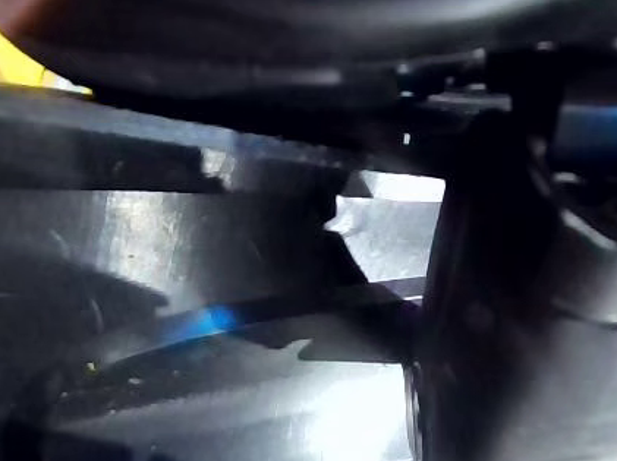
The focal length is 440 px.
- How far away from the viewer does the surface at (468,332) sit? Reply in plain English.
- It's about 2.5 inches away.
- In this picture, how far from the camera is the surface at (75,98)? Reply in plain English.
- 2.5 inches, roughly.
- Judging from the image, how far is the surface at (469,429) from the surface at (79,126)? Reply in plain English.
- Roughly 2.9 inches in a straight line.
